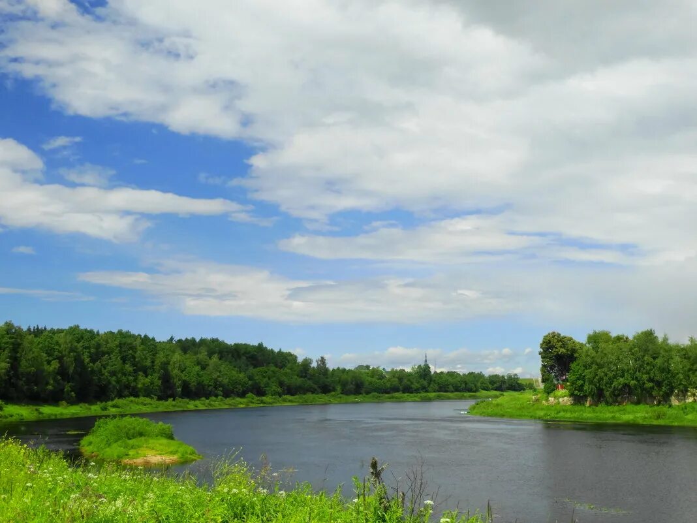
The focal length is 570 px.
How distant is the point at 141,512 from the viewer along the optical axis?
1191cm

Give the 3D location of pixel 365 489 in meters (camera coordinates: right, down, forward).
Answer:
(0.41, 5.46, 13.66)

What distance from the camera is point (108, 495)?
1482 centimetres

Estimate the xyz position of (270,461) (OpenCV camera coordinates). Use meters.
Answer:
(-6.46, 16.58, 47.12)

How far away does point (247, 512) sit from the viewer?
13.4m

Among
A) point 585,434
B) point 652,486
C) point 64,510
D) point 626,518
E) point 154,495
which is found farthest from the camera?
point 585,434

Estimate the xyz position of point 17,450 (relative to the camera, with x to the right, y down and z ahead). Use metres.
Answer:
(-15.06, 8.62, 25.94)

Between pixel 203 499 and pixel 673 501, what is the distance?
3083 centimetres

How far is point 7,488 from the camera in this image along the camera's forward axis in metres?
14.9

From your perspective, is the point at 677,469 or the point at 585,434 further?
the point at 585,434

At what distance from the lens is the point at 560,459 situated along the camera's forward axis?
50.2 m

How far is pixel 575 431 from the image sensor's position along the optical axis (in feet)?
244

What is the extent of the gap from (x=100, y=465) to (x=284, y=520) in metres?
33.4

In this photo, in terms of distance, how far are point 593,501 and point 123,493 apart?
28.1 meters

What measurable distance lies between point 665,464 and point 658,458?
372 cm

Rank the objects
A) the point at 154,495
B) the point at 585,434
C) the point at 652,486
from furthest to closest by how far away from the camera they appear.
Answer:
the point at 585,434 → the point at 652,486 → the point at 154,495

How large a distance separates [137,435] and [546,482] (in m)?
35.4

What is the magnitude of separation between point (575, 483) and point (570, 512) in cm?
971

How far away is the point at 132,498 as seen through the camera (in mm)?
13984

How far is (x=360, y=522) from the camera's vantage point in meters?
12.5

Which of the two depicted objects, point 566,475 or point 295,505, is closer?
point 295,505

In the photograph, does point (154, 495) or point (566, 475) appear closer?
point (154, 495)

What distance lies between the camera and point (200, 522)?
11438 mm
